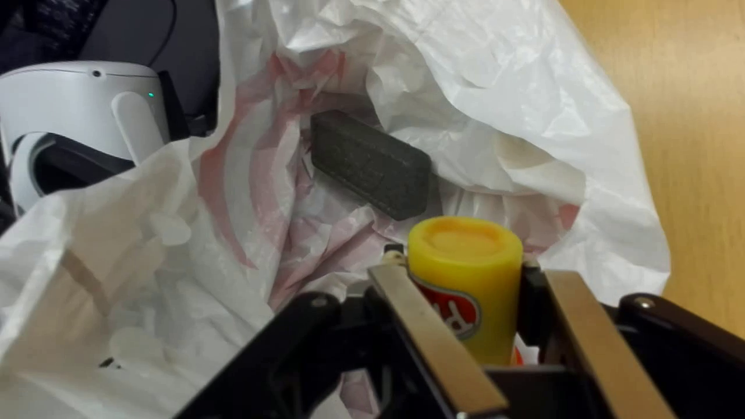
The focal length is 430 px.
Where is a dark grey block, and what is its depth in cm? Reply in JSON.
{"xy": [370, 165], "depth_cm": 33.1}
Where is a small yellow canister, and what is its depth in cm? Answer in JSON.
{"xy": [468, 291], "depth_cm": 13.1}
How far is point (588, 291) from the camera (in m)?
0.122
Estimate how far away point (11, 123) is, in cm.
36.7
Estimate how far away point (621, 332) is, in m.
0.103
